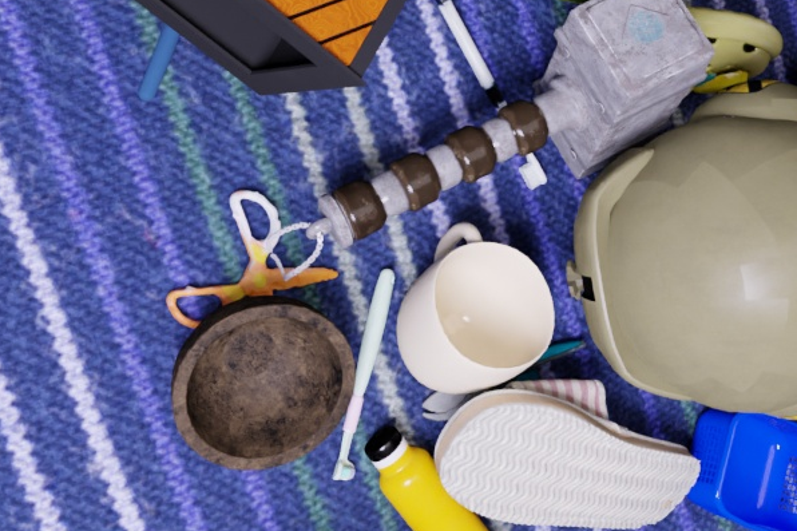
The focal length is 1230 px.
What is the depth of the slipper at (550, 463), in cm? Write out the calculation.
Opposite edges: (433, 457), (697, 458)
Actual size across the view: about 20.1 cm
Size in the image = sqrt((697 - 433)^2 + (458 - 457)^2) = 264 px
Depth = focal length * actual size / size in the image = 1230 * 20.1 / 264 = 93.6 cm
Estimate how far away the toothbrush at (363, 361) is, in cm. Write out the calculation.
Opposite edges: (387, 268), (342, 481)
Actual size across the view: about 15.8 cm
Size in the image = sqrt((387 - 342)^2 + (481 - 268)^2) = 218 px
Depth = focal length * actual size / size in the image = 1230 * 15.8 / 218 = 89.1 cm
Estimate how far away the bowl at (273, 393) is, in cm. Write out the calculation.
Opposite edges: (171, 382), (354, 382)
Actual size across the view: about 12.3 cm
Size in the image = 354 - 171 = 183 px
Depth = focal length * actual size / size in the image = 1230 * 12.3 / 183 = 82.7 cm
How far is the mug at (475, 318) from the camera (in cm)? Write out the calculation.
Opposite edges: (519, 250), (430, 389)
Actual size across the view: about 12.0 cm
Size in the image = sqrt((519 - 430)^2 + (389 - 250)^2) = 165 px
Depth = focal length * actual size / size in the image = 1230 * 12.0 / 165 = 89.5 cm
